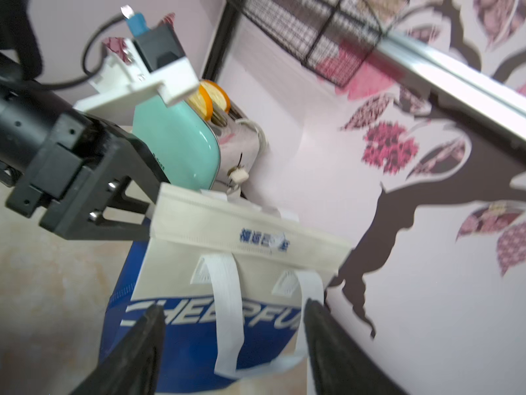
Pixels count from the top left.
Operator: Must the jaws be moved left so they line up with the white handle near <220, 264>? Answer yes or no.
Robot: Yes.
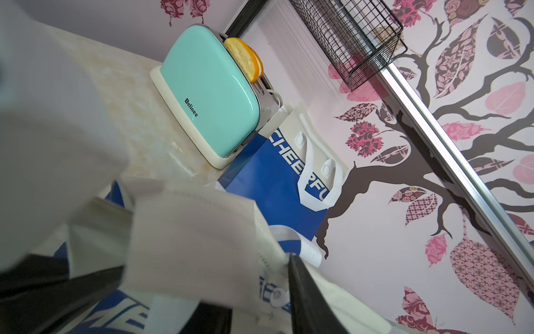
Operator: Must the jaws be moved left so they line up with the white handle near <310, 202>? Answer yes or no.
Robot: No.
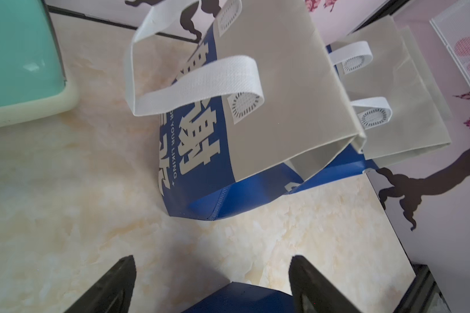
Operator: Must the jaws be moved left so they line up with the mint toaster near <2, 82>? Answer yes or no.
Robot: Yes.
